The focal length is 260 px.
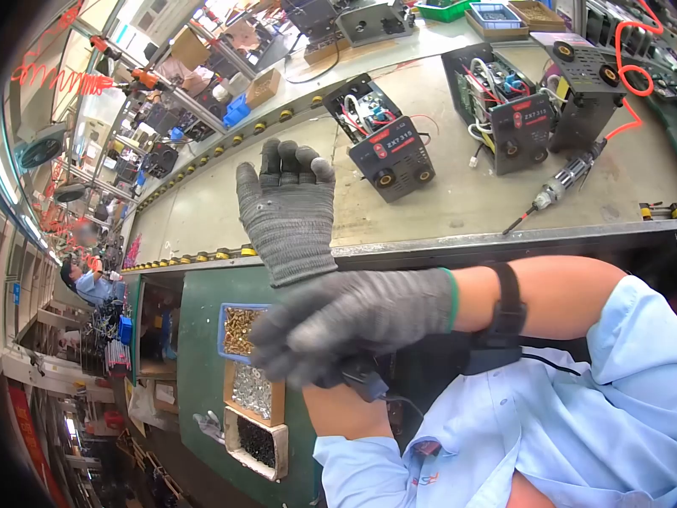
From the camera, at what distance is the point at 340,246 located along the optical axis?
54.2 centimetres

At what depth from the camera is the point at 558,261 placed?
0.181m

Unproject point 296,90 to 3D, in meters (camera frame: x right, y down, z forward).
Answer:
(-0.184, -0.654, 0.890)

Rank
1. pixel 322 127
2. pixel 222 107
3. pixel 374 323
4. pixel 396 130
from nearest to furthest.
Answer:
pixel 374 323 → pixel 396 130 → pixel 322 127 → pixel 222 107

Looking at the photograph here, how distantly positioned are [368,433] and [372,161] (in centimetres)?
39.4

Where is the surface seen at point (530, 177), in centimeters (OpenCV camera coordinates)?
(35.8, -14.8, 37.6)

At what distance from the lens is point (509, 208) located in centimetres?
38.5

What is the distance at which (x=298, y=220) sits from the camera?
0.794 feet

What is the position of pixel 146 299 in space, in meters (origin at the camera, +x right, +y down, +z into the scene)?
(-1.980, 0.449, 2.090)

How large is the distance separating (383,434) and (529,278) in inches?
9.99

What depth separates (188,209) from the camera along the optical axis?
46.44 inches

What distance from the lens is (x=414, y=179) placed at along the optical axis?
45.9 cm

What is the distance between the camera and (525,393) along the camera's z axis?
8.71 inches

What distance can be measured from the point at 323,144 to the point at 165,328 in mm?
1598

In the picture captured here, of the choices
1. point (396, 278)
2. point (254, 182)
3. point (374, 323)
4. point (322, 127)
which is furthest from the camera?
point (322, 127)

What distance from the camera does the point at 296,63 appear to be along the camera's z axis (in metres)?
0.985

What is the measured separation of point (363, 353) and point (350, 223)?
359 millimetres

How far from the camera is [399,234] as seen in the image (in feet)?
1.576

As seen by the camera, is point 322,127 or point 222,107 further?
point 222,107

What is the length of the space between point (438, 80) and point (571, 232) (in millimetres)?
505

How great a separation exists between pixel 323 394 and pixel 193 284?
0.721 metres

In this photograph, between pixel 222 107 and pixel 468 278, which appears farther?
pixel 222 107

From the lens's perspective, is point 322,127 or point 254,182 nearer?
point 254,182
